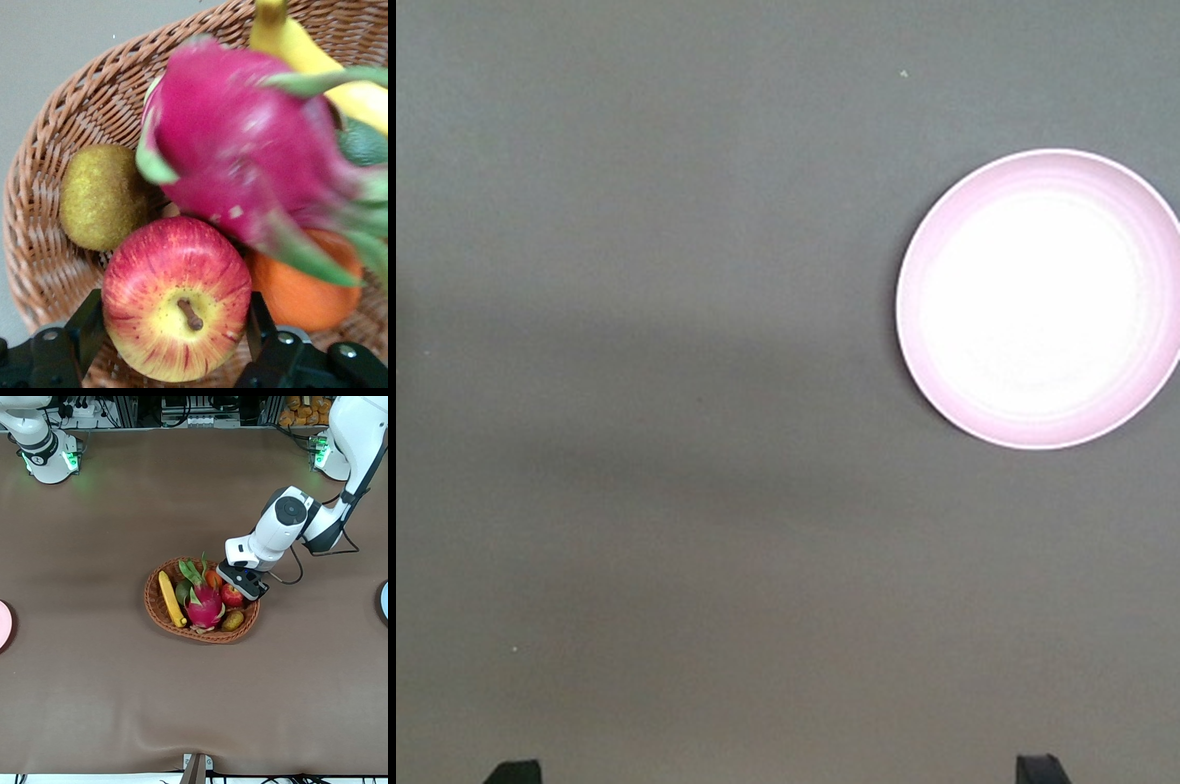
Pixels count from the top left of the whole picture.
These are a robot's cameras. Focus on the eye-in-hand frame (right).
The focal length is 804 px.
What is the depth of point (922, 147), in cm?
53.4
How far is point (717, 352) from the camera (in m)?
0.581
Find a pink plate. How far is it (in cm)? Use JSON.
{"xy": [1046, 297], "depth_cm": 54.7}
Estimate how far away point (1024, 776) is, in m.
0.142
